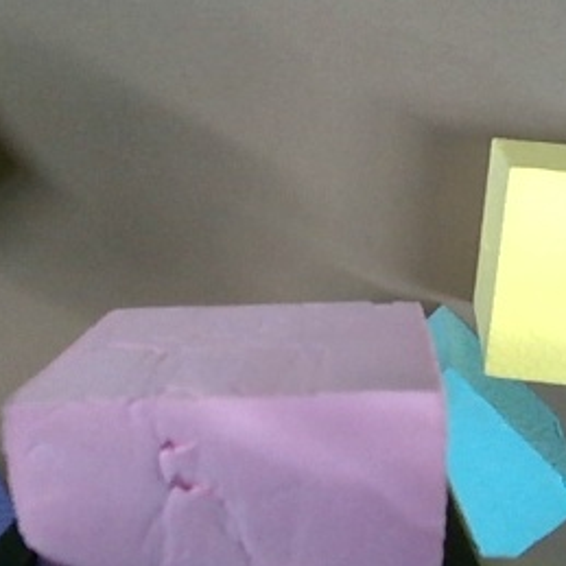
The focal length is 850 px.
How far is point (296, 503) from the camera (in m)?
0.113
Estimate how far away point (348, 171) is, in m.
0.296
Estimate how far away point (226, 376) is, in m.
0.119
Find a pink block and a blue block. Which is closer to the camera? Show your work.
Pink block: at (226, 470), depth ~ 11.3 cm
Blue block: at (519, 488), depth ~ 24.9 cm
Compare the depths: 11.3 < 24.9
Closer to the camera: pink block
